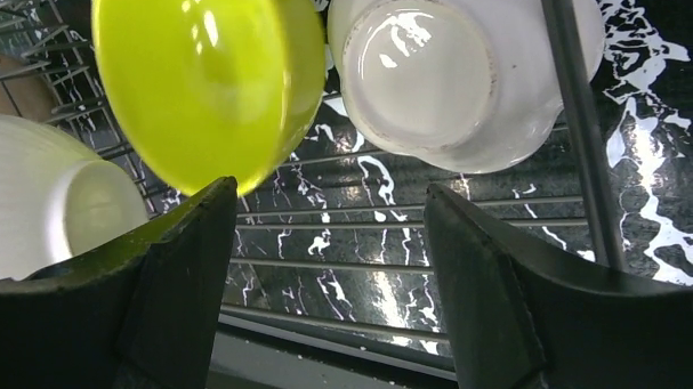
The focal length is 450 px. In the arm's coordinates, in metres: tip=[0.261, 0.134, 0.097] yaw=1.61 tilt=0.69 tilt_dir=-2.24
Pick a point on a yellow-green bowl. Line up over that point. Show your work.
Yellow-green bowl: pixel (207, 26)
Going straight down, the gripper lands at: (424, 108)
Gap right in the picture ≈ -0.091 m
Gap up in the picture ≈ 0.039 m
Picture right, in the arm's axes = (cos(yaw), sin(yaw)) = (cos(1.61), sin(1.61)) = (-0.039, 0.999)
Picture up, in the arm's axes = (-sin(yaw), cos(yaw)) = (-0.999, -0.039)
Move = gap right * picture right + gap up * picture up = -0.091 * (-0.039, 0.999) + 0.039 * (-0.999, -0.039) = (-0.035, -0.092) m
New position = tip + move = (0.261, 0.134) + (-0.035, -0.092) = (0.226, 0.042) m
Distance to move = sqrt((-0.035)^2 + (-0.092)^2) = 0.098 m
Lined up before moving (within 0.02 m)? 0.098 >= 0.02, so no
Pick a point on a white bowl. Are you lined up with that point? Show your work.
White bowl: pixel (437, 37)
Going straight down, the gripper lands at: (424, 108)
Gap right in the picture ≈ 0.026 m
Gap up in the picture ≈ 0.050 m
Picture right, in the arm's axes = (cos(yaw), sin(yaw)) = (cos(1.61), sin(1.61)) = (-0.039, 0.999)
Picture up, in the arm's axes = (-sin(yaw), cos(yaw)) = (-0.999, -0.039)
Move = gap right * picture right + gap up * picture up = 0.026 * (-0.039, 0.999) + 0.050 * (-0.999, -0.039) = (-0.051, 0.024) m
New position = tip + move = (0.261, 0.134) + (-0.051, 0.024) = (0.210, 0.158) m
Distance to move = sqrt((-0.051)^2 + 0.024^2) = 0.056 m
Lined up (within 0.02 m)? 0.056 >= 0.02, so no
